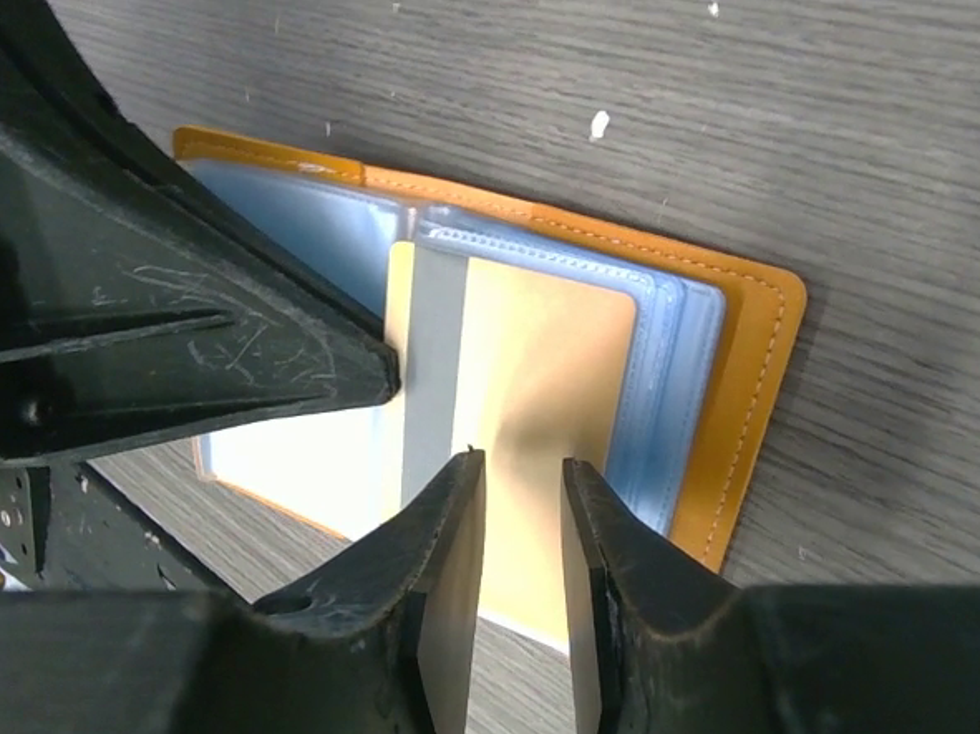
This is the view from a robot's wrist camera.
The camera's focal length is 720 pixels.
Would the gripper have to move left or right to meet the tan-orange bifold card holder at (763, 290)? right
